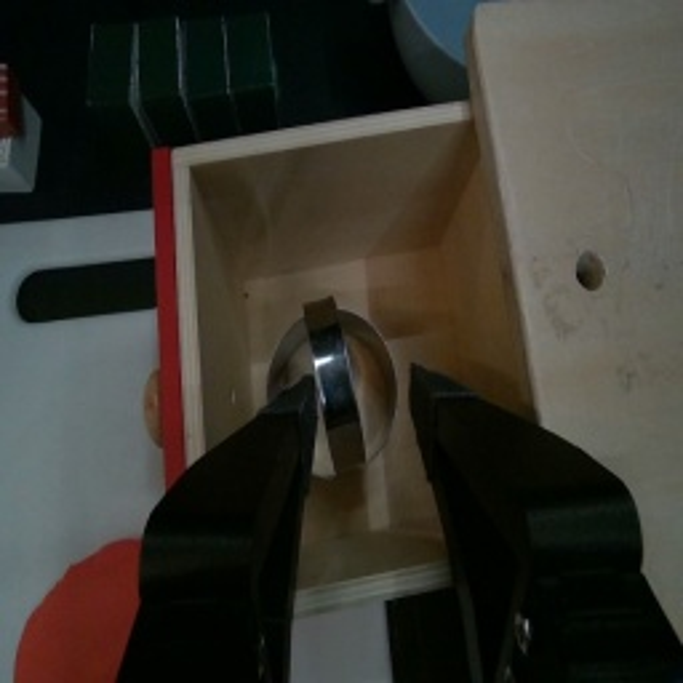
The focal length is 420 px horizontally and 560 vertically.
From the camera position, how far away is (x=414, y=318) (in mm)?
223

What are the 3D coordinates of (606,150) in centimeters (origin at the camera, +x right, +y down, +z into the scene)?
(9.0, -4.8, 13.9)

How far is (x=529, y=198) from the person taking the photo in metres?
0.14

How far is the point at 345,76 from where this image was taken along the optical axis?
0.902 feet

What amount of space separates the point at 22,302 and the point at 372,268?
0.20 meters

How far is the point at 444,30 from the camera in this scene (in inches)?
10.77

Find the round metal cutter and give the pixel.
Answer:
(334, 382)

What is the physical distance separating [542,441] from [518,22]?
0.12 m

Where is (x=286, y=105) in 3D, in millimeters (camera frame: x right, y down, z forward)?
(-35, -114, 269)

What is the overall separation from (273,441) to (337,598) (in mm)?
64

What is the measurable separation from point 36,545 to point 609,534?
0.24 m

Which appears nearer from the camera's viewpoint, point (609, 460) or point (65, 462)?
point (609, 460)

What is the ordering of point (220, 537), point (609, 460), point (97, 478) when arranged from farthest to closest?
point (97, 478)
point (609, 460)
point (220, 537)

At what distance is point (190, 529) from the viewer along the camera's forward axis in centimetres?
7.1

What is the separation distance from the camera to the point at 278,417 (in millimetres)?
107

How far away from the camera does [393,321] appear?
222 mm

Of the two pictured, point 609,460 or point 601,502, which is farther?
point 609,460

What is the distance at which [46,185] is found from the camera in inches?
9.74
